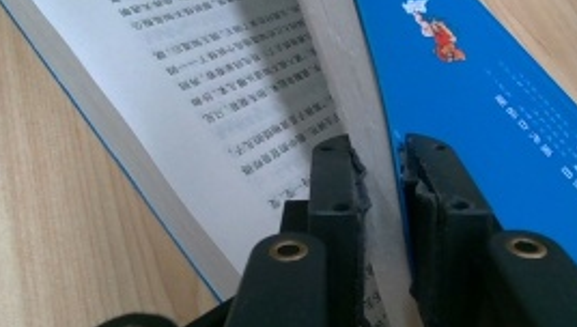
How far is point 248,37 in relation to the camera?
0.18 metres

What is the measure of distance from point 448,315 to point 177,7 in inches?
5.66

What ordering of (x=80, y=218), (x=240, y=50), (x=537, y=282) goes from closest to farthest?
1. (x=537, y=282)
2. (x=80, y=218)
3. (x=240, y=50)

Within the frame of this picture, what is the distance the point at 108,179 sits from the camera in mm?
151

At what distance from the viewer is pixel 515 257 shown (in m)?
0.06

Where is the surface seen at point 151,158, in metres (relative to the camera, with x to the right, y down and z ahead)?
(-0.040, -0.002, 0.145)

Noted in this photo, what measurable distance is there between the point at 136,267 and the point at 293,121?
69 millimetres

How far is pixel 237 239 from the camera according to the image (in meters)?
0.14

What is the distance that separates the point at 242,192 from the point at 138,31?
66 millimetres

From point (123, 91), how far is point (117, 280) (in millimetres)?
57

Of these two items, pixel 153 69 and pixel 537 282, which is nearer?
pixel 537 282

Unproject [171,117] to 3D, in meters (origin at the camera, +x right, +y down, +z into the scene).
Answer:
(-0.037, -0.015, 0.153)

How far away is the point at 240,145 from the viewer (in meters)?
0.16

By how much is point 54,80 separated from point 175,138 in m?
0.05

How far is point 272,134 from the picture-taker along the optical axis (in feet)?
0.54

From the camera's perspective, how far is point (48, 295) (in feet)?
0.43

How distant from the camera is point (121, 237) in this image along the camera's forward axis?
0.473 ft

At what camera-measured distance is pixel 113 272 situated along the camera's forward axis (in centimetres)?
14.0

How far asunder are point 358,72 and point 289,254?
4.0 centimetres

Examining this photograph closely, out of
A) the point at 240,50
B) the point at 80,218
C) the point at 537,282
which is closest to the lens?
the point at 537,282

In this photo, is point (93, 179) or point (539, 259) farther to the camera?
point (93, 179)

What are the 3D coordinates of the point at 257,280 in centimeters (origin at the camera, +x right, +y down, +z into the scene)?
(-0.4, 1.5, 6.3)

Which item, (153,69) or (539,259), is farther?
(153,69)
